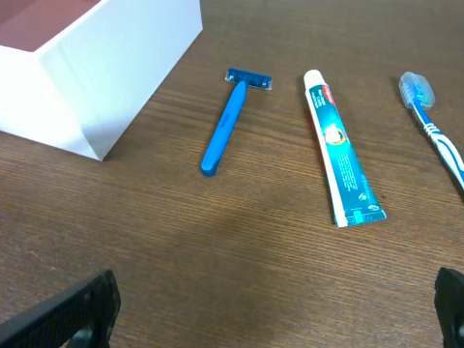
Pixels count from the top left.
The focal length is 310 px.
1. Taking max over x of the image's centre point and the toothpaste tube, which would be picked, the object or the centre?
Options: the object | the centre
the object
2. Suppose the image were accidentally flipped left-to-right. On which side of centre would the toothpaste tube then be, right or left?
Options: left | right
left
